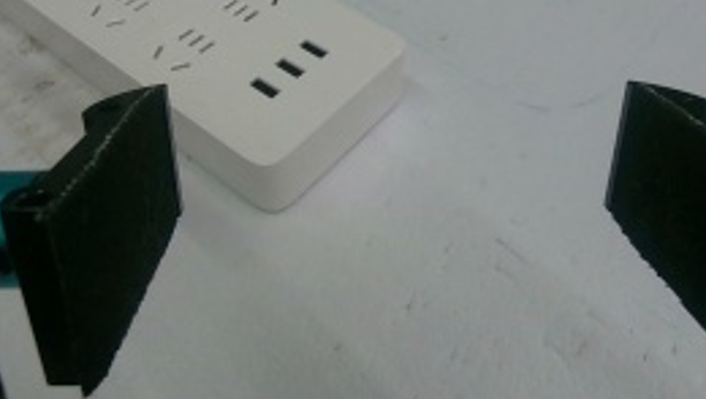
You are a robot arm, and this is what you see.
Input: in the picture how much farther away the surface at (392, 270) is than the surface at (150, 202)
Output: About 11.0 cm
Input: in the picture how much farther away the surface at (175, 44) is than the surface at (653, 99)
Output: About 13.5 cm
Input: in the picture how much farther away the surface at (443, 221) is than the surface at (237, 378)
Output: About 3.3 cm
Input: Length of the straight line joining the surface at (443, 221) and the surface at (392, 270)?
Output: About 2.9 cm
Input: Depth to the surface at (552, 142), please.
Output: About 24.5 cm
